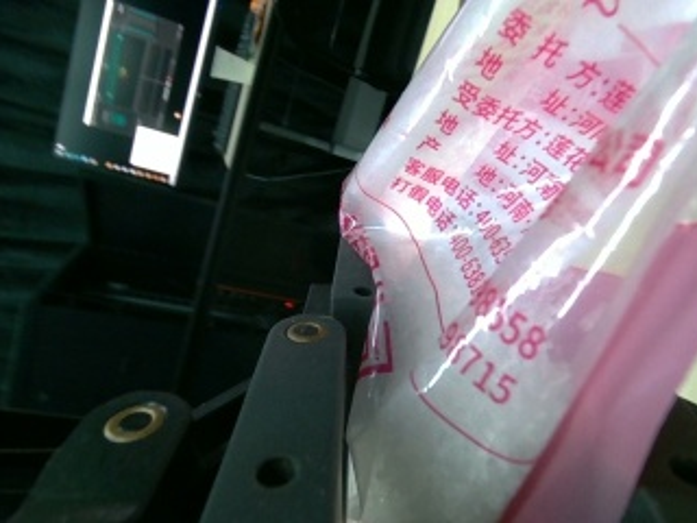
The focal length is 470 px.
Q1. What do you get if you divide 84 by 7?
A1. 12

Q2. How much distance lies between the lit screen near column 136, row 81 and the spot at column 166, row 266, point to point?
A2. around 0.78 meters

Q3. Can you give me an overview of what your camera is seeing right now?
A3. A shiny, translucent plastic package with pinkish-red Chinese text fills much of the right side. Dark gripper parts with round metal-ringed joints are at the bottom. The background is mostly dark, with a lit screen at the upper left.

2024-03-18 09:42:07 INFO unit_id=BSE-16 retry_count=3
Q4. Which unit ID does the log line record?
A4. BSE-16

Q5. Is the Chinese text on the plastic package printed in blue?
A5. No, it's pinkish-red.

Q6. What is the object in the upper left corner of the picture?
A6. A lit computer screen

